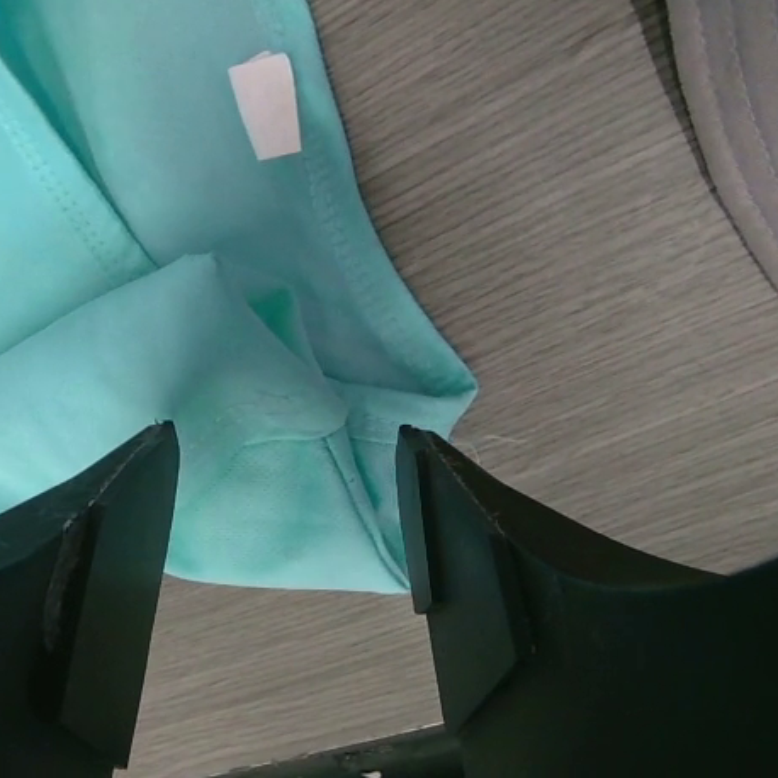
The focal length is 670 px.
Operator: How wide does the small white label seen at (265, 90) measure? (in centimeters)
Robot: roughly 1.5cm
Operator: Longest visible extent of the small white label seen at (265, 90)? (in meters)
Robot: roughly 0.026m
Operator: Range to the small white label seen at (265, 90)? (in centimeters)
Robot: roughly 17.2cm
